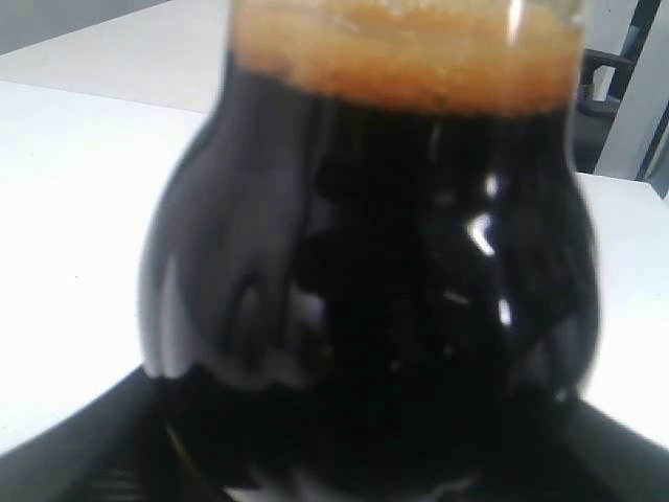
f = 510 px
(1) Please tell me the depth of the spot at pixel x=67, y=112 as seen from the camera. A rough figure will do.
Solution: 49 centimeters
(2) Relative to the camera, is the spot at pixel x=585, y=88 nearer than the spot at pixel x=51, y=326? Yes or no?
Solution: no
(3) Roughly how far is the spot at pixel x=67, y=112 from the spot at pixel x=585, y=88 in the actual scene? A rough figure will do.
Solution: 167 centimeters
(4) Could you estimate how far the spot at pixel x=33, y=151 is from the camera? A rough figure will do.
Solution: 42 centimeters
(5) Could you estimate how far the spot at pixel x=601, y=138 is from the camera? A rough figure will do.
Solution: 123 centimeters
